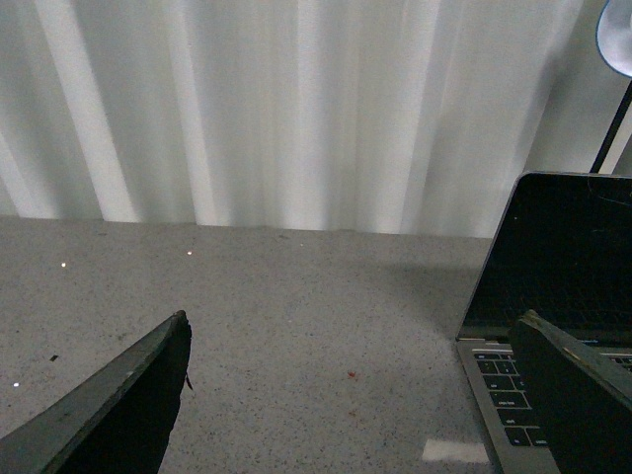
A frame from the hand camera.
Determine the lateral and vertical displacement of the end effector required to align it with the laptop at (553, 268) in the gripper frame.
8.4 inches to the right, 5.3 inches down.

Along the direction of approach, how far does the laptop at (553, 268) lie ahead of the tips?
About 9.0 inches.

